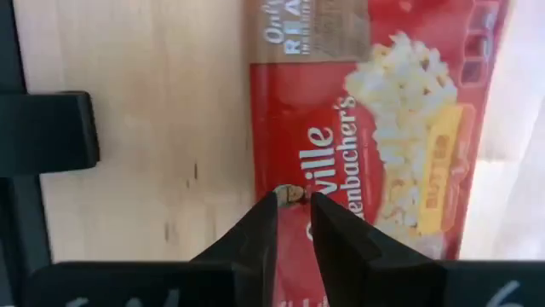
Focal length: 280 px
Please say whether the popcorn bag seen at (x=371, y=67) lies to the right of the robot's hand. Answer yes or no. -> Yes.
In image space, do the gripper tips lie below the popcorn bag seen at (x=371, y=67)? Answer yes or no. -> Yes.
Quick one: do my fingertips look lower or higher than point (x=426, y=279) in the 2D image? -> Higher.
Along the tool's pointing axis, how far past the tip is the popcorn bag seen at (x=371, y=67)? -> 0.6 inches.
